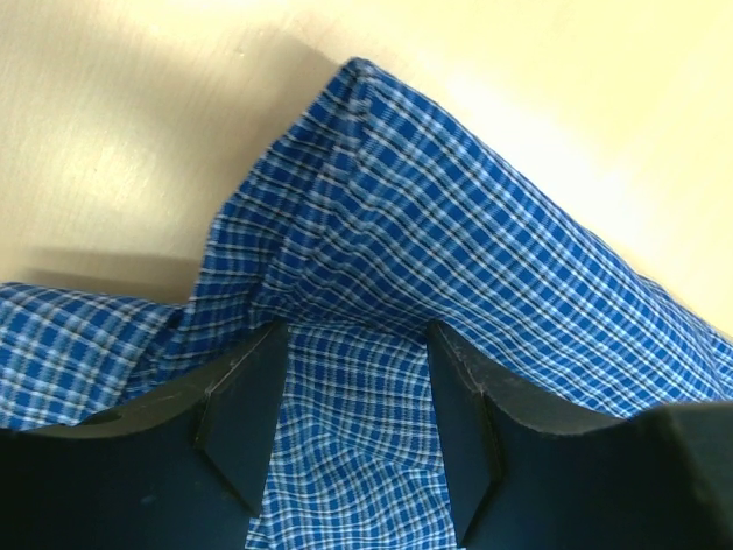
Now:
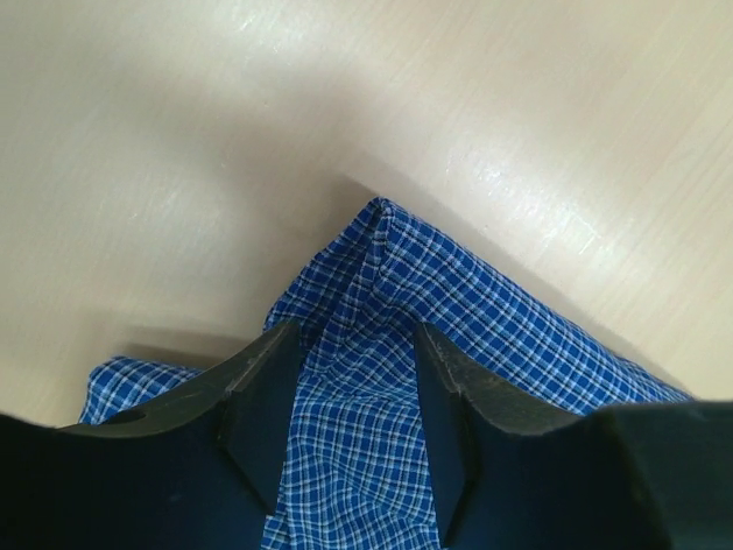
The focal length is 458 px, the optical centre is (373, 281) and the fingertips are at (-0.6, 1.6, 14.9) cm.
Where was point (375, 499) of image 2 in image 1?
[358, 443]
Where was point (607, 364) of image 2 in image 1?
[630, 283]
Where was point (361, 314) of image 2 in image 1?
[334, 219]
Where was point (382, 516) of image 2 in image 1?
[367, 464]
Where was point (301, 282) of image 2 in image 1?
[254, 179]
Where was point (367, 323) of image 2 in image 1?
[342, 230]
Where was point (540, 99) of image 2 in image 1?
out of view
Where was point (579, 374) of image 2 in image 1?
[598, 295]
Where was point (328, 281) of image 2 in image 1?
[290, 179]
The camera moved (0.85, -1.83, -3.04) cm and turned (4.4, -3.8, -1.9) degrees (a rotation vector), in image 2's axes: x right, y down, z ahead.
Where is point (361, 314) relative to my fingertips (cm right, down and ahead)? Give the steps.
Same point in image 1: (334, 219)
Lens distortion: small
With the camera's turn undone = (334, 219) rotated by (-4.4, 3.8, 1.9) degrees = (366, 254)
Disparity in y = 254 - 314 = -60 px
Pixels from centre = 254 - 281 = -27 px
Depth = (focal length * move down - pixels from centre * move ahead) / disparity = (458 * (-1.83) - (-27) * (-3.04)) / (-60) = (-838.14 - 82.08) / (-60) = -920.22 / (-60) = 15.3 cm
Right of the camera = (x - centre x) * depth / focal length = (361 - 373) * 15.3 / 458 = -0.4 cm
Down from the camera = (y - centre y) * depth / focal length = (314 - 281) * 15.3 / 458 = 1.1 cm
From the fingertips = (right, down, depth) - fingertips = (-0.4, 1.1, 15.3) - (-0.6, 1.6, 14.9) = (0.2, -0.5, 0.4) cm
If I closed now, would that point be between the fingertips? maybe
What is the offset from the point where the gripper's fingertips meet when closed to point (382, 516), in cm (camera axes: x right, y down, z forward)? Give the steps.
Same point in image 1: (367, 464)
Lens distortion: small
With the camera's turn undone = (367, 464) rotated by (-4.4, 3.8, 1.9) degrees = (391, 507)
Disparity in x = 391 - 382 = 9 px, too small to triangulate
Estimated depth: about 18.7 cm
Right of the camera = (x - centre x) * depth / focal length = (382 - 373) * 18.7 / 458 = 0.4 cm
Down from the camera = (y - centre y) * depth / focal length = (516 - 281) * 18.7 / 458 = 9.6 cm
From the fingertips = (right, down, depth) - fingertips = (0.4, 9.6, 18.7) - (-0.6, 1.6, 14.9) = (1.0, 8.0, 3.8) cm
If I closed now, would that point be between the fingertips? no
